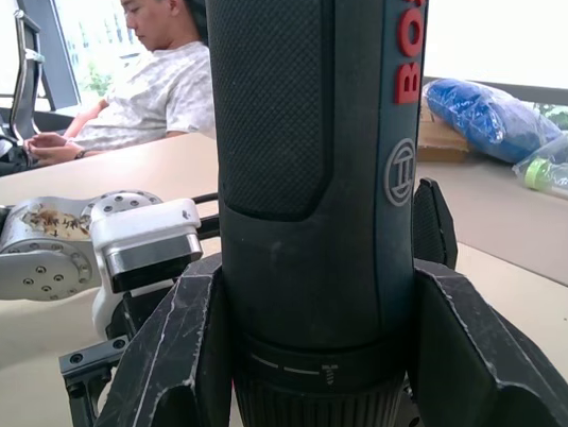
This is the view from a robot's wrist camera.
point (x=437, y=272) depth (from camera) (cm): 7.9
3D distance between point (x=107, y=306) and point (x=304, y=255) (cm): 17.5
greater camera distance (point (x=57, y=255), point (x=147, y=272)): point (x=57, y=255)
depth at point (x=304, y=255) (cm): 6.8
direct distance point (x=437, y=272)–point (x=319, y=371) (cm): 2.9
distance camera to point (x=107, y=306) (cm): 21.0
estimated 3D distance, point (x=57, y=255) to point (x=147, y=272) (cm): 10.6
